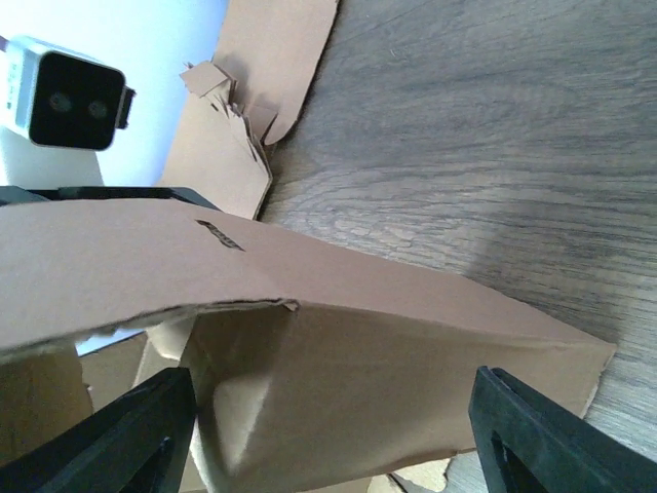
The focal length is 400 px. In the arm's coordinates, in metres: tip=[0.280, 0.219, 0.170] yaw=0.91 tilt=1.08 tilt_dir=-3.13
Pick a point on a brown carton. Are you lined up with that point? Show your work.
Brown carton: pixel (311, 331)
Spot straight below the gripper: (333, 391)
Gap right in the image ≈ 0.009 m (measured parallel to the ground, though from here the point appears left of the landing spot)
Gap up in the image ≈ 0.012 m
Image right, in the arm's axes = (cos(yaw), sin(yaw)) = (cos(0.91), sin(0.91)) = (0.614, 0.790)
Image up, in the arm's axes = (-sin(yaw), cos(yaw)) = (-0.790, 0.614)
Move = gap right × image right + gap up × image up = 0.009 × (0.614, 0.790) + 0.012 × (-0.790, 0.614) = (-0.004, 0.014) m
Target = tip + move = (0.280, 0.219) + (-0.004, 0.014) = (0.276, 0.233) m
Length of the move = √((-0.004)² + 0.014²) = 0.015 m
Lined up (within 0.02 m)? 0.015 < 0.02, so yes
